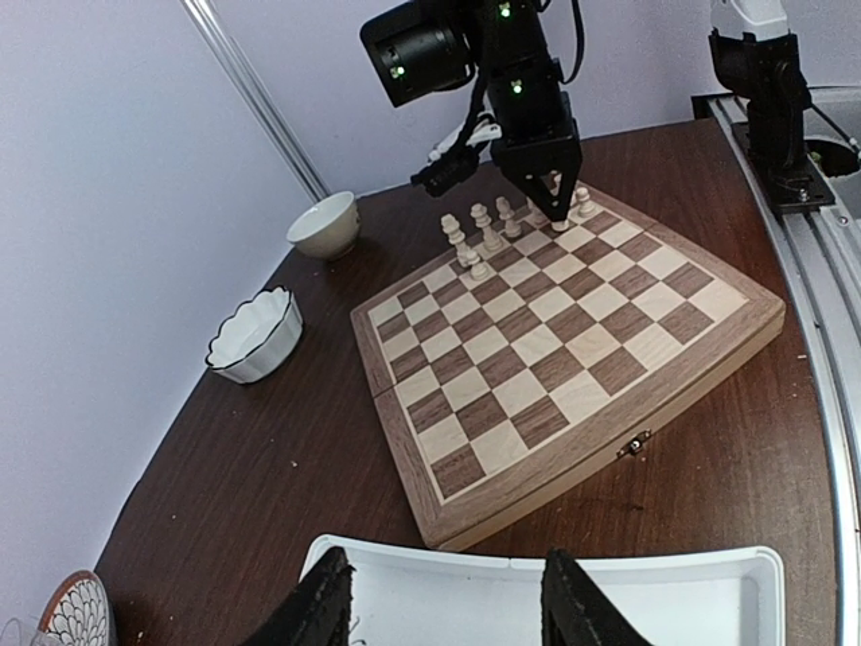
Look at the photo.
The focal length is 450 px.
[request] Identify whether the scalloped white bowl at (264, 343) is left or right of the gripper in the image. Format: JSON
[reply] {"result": "left"}
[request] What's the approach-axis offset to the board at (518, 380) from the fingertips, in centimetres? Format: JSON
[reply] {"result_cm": 20.9}
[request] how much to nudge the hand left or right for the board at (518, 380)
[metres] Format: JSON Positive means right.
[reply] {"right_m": 0.049}
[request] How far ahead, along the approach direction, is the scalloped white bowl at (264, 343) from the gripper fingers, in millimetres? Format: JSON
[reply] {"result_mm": 366}
